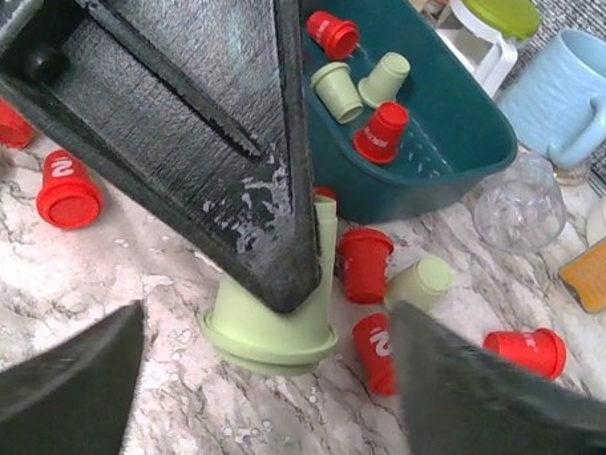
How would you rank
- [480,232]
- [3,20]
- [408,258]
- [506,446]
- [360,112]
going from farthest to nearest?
[360,112] > [480,232] > [408,258] > [3,20] > [506,446]

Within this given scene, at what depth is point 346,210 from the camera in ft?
1.231

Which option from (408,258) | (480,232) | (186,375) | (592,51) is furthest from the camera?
(592,51)

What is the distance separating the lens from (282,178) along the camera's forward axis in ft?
0.382

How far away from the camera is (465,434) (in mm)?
90

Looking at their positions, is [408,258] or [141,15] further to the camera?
[408,258]

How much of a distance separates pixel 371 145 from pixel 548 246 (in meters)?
0.178

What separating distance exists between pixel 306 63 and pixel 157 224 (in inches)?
9.04

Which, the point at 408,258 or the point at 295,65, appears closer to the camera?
the point at 295,65

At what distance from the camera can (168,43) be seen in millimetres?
109

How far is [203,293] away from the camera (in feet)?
1.025

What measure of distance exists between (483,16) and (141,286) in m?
0.389

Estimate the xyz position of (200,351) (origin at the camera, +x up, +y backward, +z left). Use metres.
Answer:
(-0.070, -0.290, 0.058)

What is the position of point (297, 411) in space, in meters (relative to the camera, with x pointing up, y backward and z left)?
(-0.104, -0.289, 0.003)

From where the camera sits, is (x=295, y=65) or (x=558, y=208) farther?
(x=558, y=208)

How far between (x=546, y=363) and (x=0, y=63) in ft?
1.124

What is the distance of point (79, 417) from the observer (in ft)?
0.321

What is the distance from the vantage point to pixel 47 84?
109 millimetres

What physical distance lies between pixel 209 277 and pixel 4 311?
4.52 inches

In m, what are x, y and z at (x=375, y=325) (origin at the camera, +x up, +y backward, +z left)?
(-0.059, -0.312, -0.043)

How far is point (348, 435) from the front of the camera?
0.956ft

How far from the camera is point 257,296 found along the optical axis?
12.5 centimetres
